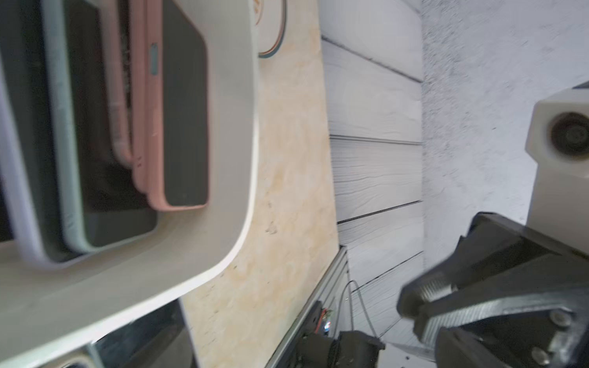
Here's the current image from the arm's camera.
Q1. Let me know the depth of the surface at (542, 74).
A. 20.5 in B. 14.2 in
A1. A

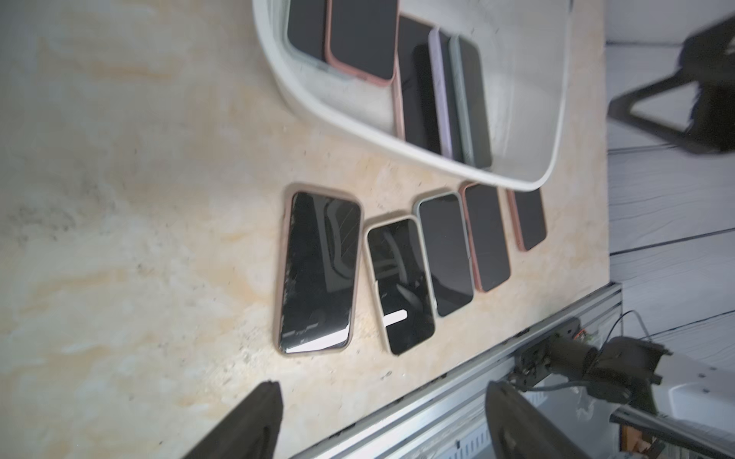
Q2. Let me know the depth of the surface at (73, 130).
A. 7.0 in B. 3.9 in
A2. A

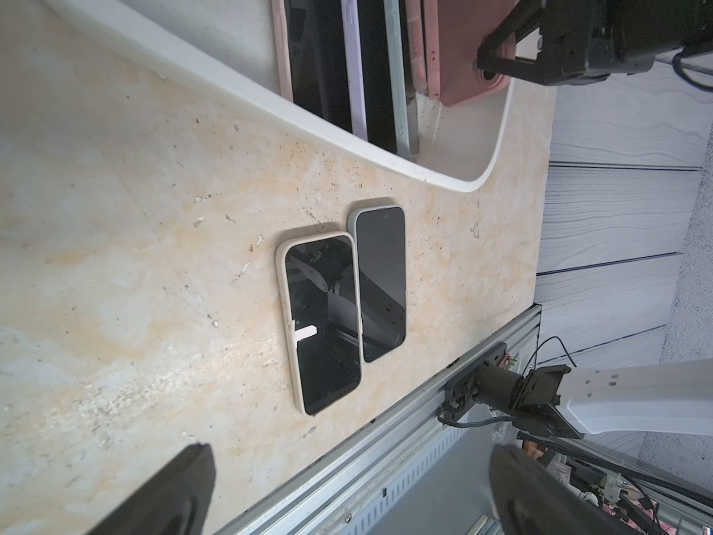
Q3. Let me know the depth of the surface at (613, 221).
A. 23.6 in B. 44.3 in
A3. A

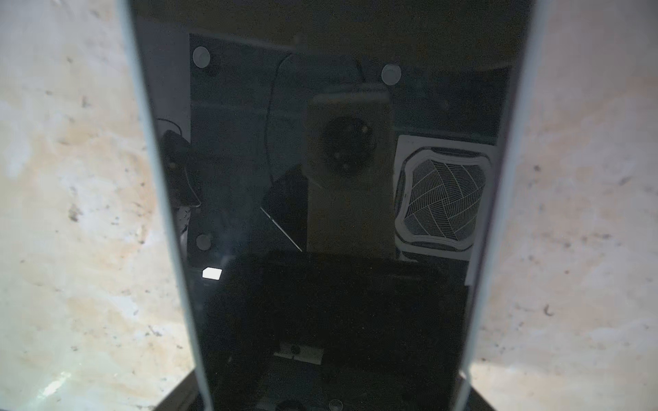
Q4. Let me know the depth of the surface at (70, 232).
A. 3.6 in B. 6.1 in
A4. A

